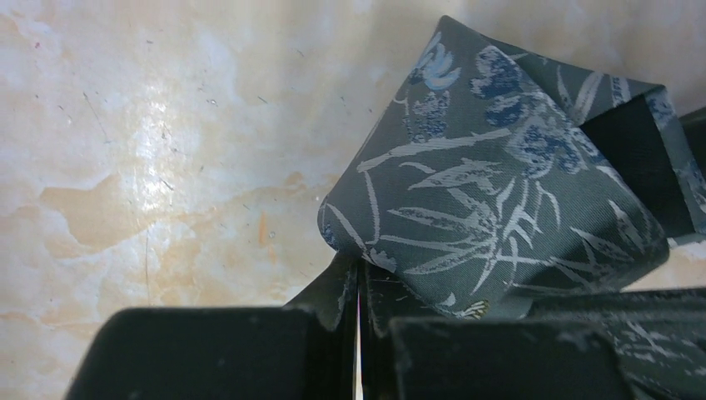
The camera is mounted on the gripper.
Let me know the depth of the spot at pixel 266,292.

158 mm from the camera.

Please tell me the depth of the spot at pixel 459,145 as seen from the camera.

101 mm from the camera.

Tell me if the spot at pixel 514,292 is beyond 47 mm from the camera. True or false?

true

